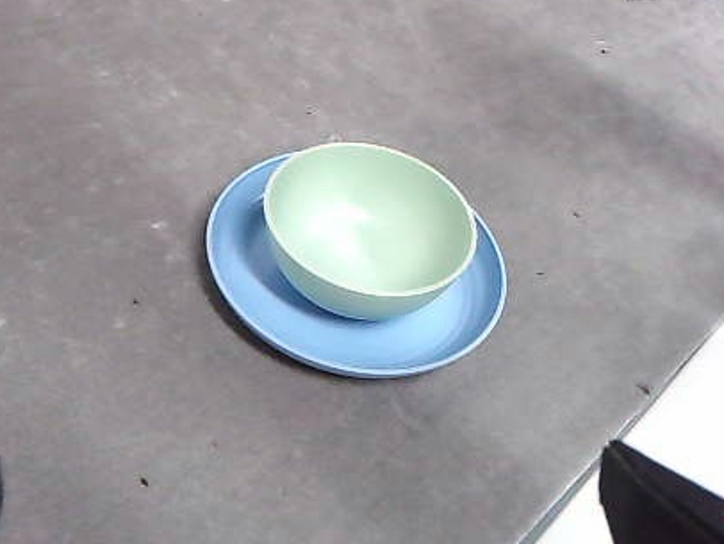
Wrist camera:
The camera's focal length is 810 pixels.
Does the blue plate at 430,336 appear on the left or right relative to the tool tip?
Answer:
Right
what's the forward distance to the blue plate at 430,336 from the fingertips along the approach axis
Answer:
About 36.5 centimetres
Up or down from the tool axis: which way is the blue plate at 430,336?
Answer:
Down
